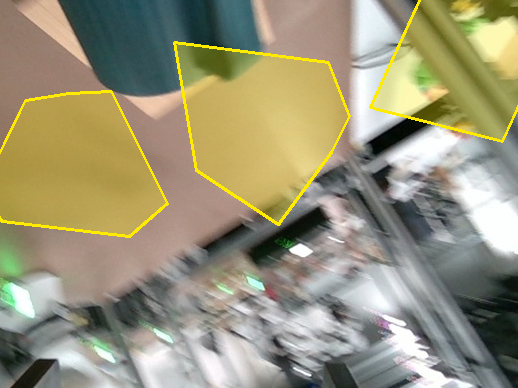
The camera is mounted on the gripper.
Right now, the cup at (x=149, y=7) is 0.15 m from the gripper tips.
